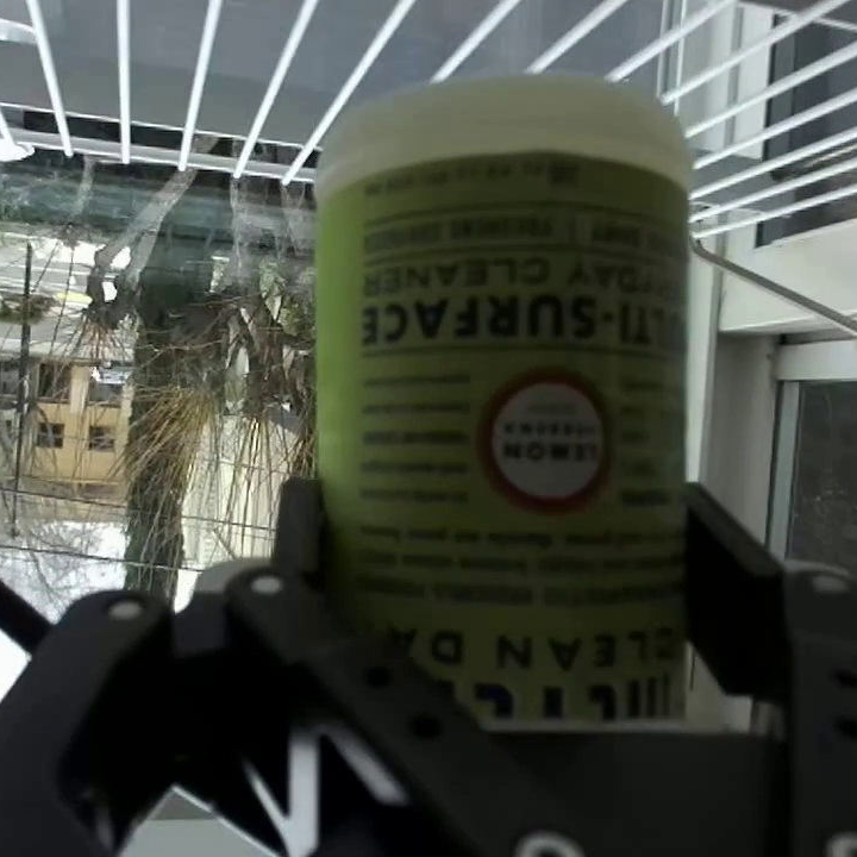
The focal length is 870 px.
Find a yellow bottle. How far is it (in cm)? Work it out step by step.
Position in the image: (443, 314)
Endpoints: (316, 404), (687, 403)
Apparent span = sqrt((687 - 316)**2 + (404 - 403)**2) = 371 px
Real span ~ 6.0 cm
Depth = focal length * real span / apparent span = 870 * 6.0 / 371 = 14.1 cm
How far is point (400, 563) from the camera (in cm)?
13.3
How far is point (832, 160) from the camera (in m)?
0.369
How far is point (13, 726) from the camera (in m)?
0.092
